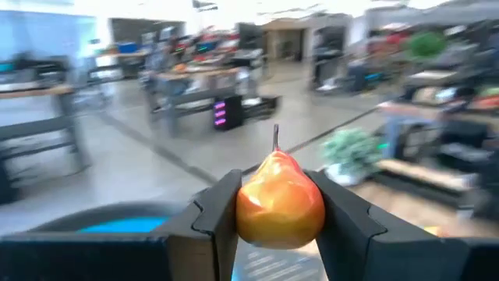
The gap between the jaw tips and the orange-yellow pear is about 29mm.
